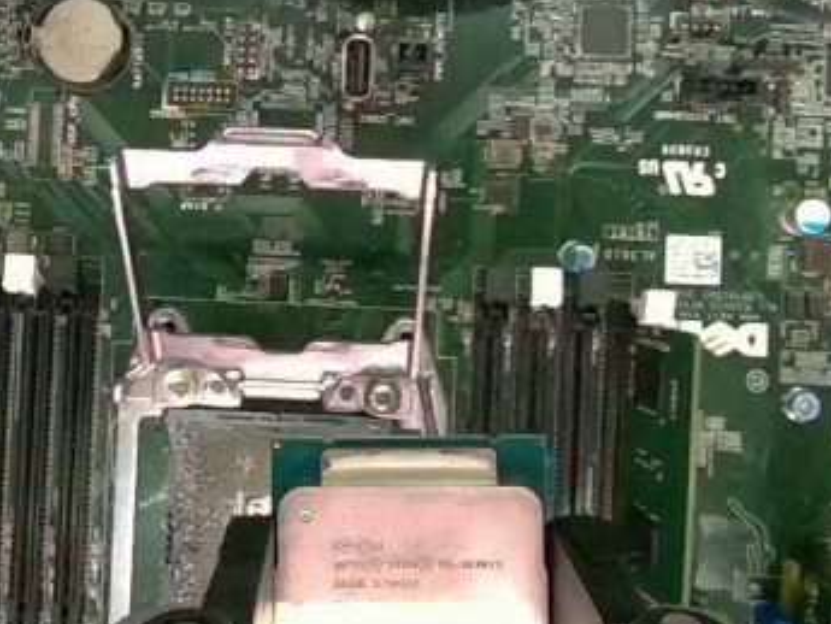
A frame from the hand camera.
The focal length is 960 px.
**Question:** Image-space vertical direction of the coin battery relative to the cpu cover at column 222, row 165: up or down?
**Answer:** Up.

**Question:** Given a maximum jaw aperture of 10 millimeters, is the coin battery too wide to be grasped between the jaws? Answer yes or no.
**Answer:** Yes.

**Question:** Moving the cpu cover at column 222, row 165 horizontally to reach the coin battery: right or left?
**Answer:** Left.

